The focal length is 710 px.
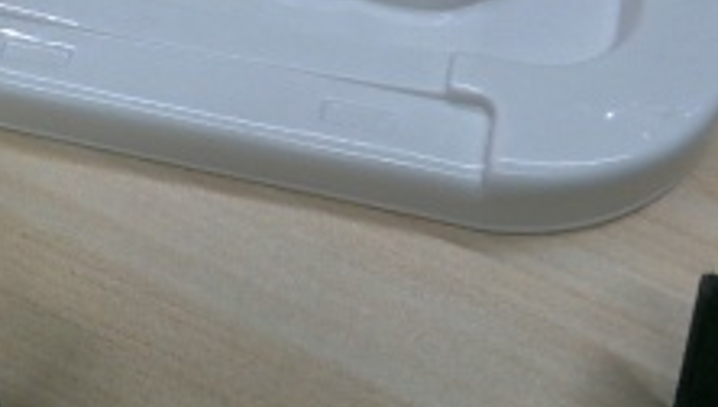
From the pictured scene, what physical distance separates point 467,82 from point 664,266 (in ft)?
0.14

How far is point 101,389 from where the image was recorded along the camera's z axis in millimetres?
94

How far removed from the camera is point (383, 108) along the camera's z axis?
110mm

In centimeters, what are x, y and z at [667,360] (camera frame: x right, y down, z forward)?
(4.4, 2.3, 10.6)

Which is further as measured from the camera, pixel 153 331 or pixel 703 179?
pixel 703 179

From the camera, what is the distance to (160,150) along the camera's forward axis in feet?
0.36

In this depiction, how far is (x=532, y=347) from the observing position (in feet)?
0.34

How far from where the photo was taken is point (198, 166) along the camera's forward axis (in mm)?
112

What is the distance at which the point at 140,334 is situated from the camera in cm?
9.9

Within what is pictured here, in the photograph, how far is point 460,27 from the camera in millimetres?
128

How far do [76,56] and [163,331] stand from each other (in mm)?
47

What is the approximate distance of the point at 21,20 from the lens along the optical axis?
0.11 metres

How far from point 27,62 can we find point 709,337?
0.10 metres

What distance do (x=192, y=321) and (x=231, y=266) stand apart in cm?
1.0

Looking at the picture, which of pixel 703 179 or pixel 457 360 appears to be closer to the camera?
pixel 457 360

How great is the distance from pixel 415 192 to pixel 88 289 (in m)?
0.05

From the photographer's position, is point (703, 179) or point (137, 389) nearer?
point (137, 389)

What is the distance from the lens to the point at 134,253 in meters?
0.10

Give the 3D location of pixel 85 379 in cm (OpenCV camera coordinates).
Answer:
(-3.9, 2.5, 9.4)

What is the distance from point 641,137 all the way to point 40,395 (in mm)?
95

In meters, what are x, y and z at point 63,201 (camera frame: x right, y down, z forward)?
(-0.048, 0.000, 0.108)
